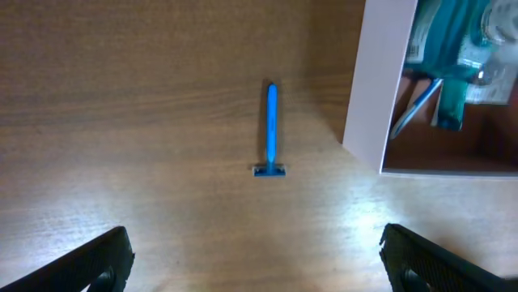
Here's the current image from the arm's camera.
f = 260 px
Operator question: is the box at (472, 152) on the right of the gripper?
yes
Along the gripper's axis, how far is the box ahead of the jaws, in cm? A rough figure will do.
24 cm
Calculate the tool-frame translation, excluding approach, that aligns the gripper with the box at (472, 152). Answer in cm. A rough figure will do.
29 cm to the right, 9 cm down
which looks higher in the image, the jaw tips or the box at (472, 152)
the box at (472, 152)
